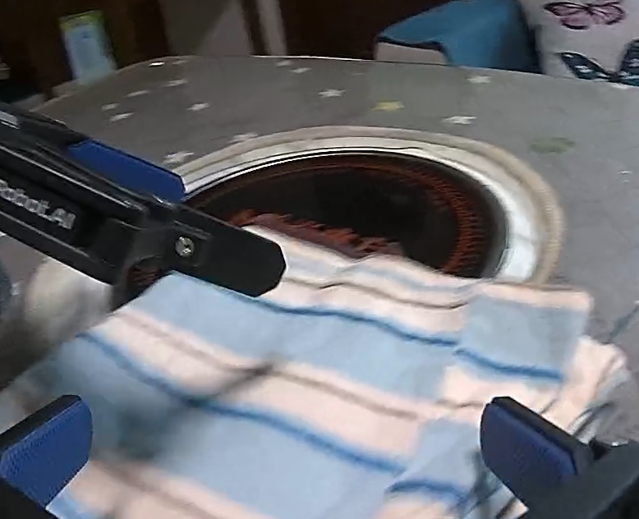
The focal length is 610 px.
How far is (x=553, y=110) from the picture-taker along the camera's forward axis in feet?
1.540

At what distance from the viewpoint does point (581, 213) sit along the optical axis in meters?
0.328

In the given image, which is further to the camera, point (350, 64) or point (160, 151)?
point (350, 64)

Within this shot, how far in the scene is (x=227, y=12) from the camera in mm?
2674

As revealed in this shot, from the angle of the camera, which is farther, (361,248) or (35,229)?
(361,248)

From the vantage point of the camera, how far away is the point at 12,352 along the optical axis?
0.288 m

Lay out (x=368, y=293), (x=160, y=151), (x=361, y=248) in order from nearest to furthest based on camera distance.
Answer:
(x=368, y=293), (x=361, y=248), (x=160, y=151)

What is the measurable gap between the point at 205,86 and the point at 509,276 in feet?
1.640

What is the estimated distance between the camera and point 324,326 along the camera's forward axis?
0.786 ft

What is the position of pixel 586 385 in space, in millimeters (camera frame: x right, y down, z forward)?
(89, 42, 184)

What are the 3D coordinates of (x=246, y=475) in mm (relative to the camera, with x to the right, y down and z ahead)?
(-22, 69, 183)

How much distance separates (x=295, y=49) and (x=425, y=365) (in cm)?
256.3

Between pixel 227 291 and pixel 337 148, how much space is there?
21.6cm

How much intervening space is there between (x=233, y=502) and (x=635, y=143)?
1.230ft

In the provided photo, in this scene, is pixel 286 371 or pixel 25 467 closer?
pixel 25 467

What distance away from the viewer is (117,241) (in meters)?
0.145

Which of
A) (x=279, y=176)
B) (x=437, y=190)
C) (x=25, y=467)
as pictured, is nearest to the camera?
(x=25, y=467)

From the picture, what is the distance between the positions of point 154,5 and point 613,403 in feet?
10.331

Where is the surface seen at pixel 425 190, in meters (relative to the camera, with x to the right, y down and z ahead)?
(0.069, -0.044, 0.390)

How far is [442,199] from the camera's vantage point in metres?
0.378

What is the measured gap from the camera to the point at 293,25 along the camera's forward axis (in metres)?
2.529

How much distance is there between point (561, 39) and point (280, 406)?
1.423 metres

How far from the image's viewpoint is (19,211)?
0.139 m
